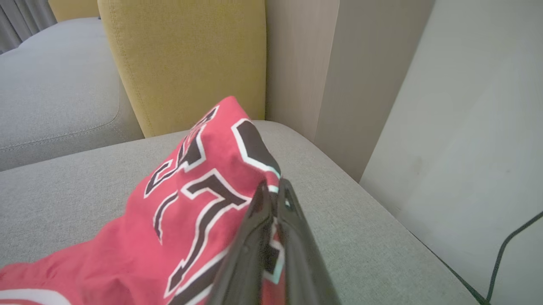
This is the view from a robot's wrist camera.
> For this image, determine the depth of the yellow backrest at pixel [182, 63]. A rough figure will do. Reply in plain English.
39 cm, roughly.
> How far into the scene is the pale wall panel at pixel [467, 105], counting from the camera? A rough figure will do. Reply in plain English.
Close to 37 cm.
> Could you figure out which of point [239, 92] and point [365, 68] is farther away? Reply in plain English.
Point [239, 92] sits farther back.
> Need the closer of point [244, 17] and point [364, 209] to the camera. Reply in plain English.
Point [364, 209], by the look of it.
> How far into the scene is point [411, 101], counting from the camera? A rough figure will do. Reply in plain English.
I'd estimate 46 cm.
> Could you check if point [303, 129] is closer to the camera than 30 cm?
no
> depth of point [315, 137]
A rough figure will do. Reply in plain English.
Depth: 43 cm.
